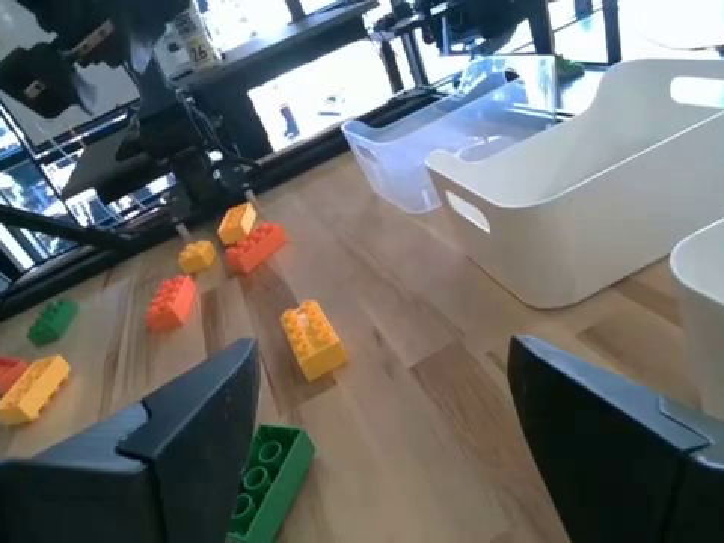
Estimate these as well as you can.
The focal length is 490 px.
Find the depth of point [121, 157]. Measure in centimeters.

103.6 centimeters

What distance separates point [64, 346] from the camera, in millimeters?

530 millimeters

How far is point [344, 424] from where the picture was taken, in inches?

11.8 inches

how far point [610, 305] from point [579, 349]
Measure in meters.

0.041 meters

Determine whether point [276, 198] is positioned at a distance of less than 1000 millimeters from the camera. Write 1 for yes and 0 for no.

1

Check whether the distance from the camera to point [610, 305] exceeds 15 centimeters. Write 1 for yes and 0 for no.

1

